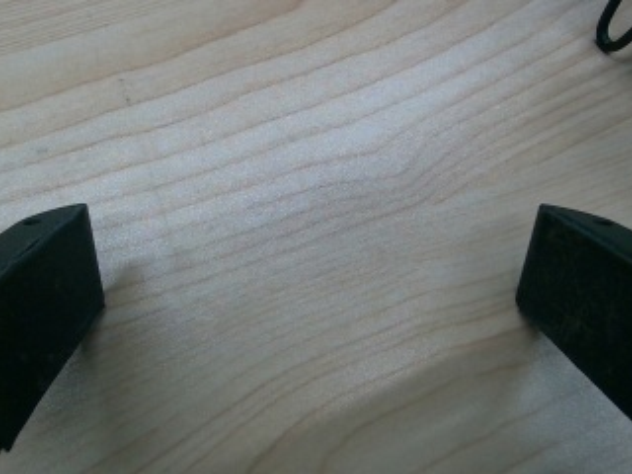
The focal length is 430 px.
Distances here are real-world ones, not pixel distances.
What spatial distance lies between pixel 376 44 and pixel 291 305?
8.2cm

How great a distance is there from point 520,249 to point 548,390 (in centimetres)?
3.4

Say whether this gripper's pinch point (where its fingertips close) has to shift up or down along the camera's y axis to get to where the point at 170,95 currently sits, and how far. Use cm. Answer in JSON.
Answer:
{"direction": "up", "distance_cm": 3.4}

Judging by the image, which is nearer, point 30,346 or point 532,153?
point 30,346

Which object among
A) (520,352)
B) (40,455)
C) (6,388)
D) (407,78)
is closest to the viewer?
(6,388)

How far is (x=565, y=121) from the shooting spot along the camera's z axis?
12.7 centimetres

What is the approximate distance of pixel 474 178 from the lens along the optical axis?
0.384 feet

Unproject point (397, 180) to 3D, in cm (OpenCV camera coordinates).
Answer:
(2.1, -1.5, 11.4)

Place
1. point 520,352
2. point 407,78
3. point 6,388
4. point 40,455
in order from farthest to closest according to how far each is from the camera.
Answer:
point 407,78, point 520,352, point 40,455, point 6,388

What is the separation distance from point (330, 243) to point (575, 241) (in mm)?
50

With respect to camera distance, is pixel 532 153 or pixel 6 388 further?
pixel 532 153

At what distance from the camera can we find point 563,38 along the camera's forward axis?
138mm

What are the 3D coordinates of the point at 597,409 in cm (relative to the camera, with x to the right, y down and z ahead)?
(6.3, 3.9, 10.1)

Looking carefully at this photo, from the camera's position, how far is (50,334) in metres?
0.064

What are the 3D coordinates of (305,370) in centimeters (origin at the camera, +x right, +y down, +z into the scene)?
(-0.3, 3.0, 9.6)

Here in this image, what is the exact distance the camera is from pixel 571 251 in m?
0.079

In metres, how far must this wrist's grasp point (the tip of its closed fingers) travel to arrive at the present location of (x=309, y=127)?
0.027

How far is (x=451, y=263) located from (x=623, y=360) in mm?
42

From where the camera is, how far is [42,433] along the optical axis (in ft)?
0.272

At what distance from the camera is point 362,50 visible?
0.128 metres

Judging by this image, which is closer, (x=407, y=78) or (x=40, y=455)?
(x=40, y=455)

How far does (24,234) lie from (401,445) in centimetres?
8.5

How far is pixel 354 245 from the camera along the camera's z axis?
107 mm

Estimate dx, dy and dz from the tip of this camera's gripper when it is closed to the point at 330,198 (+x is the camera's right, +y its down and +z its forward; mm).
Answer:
(7, -5, 2)

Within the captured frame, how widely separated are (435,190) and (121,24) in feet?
0.336

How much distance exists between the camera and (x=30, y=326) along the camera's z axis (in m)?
0.059

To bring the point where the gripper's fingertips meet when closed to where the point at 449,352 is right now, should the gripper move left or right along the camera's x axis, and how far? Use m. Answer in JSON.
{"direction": "right", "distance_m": 0.034}
